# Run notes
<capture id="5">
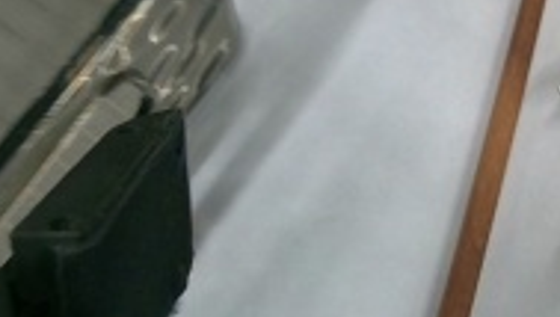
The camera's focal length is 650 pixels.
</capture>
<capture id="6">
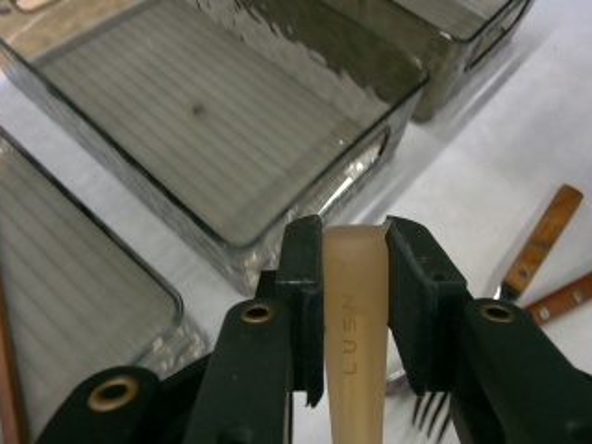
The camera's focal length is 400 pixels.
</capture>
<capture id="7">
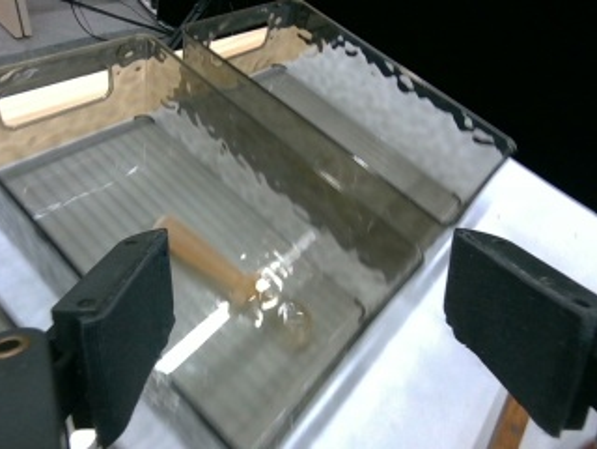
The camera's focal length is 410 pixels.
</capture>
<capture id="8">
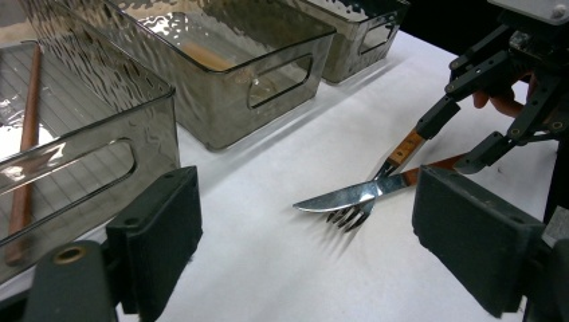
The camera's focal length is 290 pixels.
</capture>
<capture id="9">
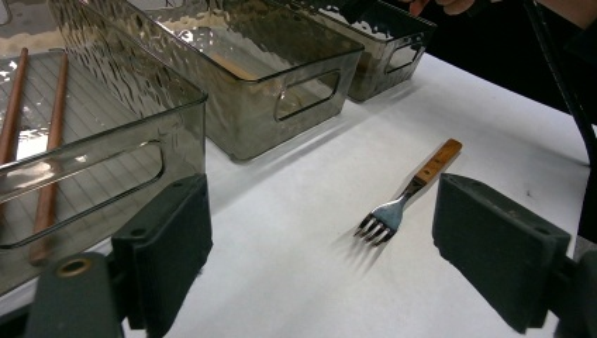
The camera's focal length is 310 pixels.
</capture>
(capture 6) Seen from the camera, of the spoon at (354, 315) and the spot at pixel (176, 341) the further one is the spot at pixel (176, 341).
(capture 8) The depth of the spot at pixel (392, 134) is 12.1 inches.
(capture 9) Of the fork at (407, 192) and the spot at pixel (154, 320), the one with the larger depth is the fork at (407, 192).
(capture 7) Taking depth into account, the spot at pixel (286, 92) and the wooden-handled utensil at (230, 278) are 9.9 inches apart.
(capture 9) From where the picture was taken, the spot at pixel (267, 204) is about 9.0 inches away.
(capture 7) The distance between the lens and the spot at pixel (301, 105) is 17.1 inches.
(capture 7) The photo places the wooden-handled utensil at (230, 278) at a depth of 10.6 inches.
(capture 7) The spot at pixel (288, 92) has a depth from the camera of 17.5 inches.
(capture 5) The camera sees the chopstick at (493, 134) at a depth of 6.9 inches.
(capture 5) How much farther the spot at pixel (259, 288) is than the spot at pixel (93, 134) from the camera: 2.0 inches.
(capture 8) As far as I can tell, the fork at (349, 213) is 8.9 inches from the camera.
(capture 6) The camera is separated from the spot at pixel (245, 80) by 12.5 inches.
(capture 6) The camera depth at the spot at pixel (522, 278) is 9.3 inches.
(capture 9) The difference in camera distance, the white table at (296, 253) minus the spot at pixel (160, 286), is 5.4 inches.
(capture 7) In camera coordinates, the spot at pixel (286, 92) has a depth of 17.4 inches.
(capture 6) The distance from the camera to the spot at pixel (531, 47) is 13.6 inches.
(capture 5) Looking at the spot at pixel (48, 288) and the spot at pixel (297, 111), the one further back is the spot at pixel (297, 111).
